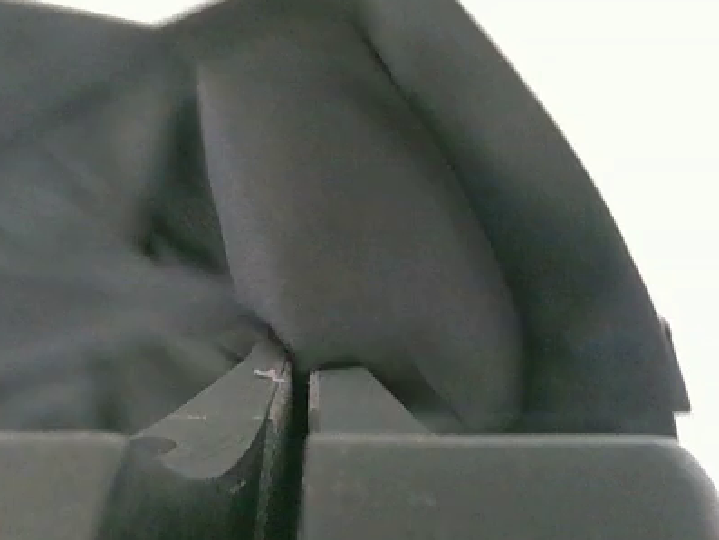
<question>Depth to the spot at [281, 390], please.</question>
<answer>That's 3.9 inches.</answer>
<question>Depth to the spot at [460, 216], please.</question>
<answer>That's 6.6 inches.</answer>
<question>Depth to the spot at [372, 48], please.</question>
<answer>That's 6.8 inches.</answer>
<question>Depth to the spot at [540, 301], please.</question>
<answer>That's 6.7 inches.</answer>
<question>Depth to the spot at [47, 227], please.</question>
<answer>That's 9.7 inches.</answer>
